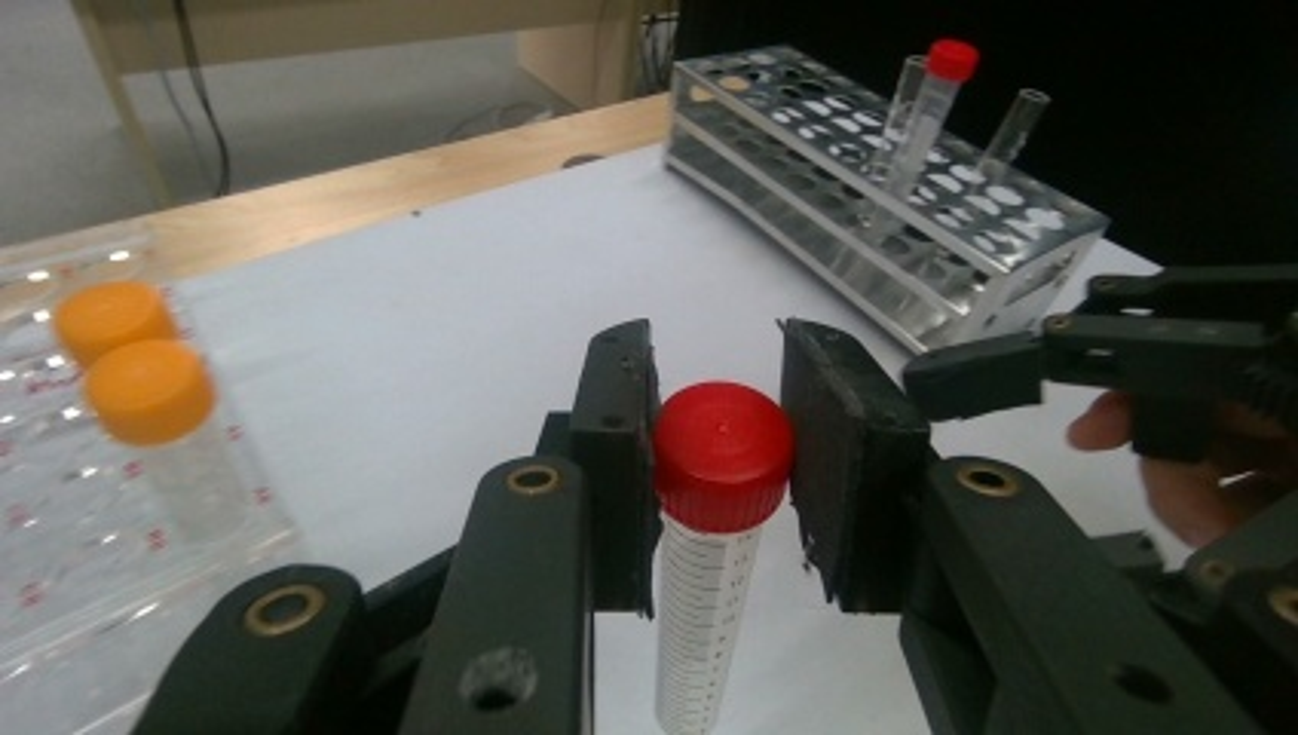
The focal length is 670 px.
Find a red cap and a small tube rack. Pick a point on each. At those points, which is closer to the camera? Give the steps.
Red cap: at (724, 433), depth ~ 9.7 cm
Small tube rack: at (953, 292), depth ~ 32.3 cm
Compare the depths: 9.7 < 32.3
Answer: red cap
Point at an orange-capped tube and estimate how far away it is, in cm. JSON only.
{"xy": [114, 313], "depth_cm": 14.3}
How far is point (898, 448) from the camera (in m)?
0.08
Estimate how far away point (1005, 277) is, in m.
0.30
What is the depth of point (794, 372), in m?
0.10
